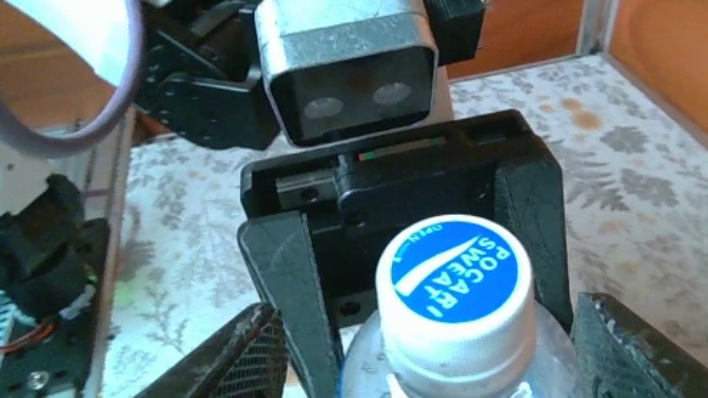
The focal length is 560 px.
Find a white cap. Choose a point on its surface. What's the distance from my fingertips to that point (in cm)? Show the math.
Where the fingertips would meet: pixel (431, 323), depth: about 9.6 cm
White cap: pixel (454, 275), depth: about 10.4 cm
Forward = object depth - fingertip depth = 10.4 - 9.6 = 0.8 cm
Right of the fingertips: about 0.4 cm
Down from the fingertips: about -0.6 cm
Straight-line distance = sqrt(forward^2 + right^2 + down^2) = sqrt(0.8^2 + 0.4^2 + (-0.6)^2) = 1.1 cm
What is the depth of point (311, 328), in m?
0.149
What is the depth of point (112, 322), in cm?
52.5
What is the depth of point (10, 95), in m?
0.722
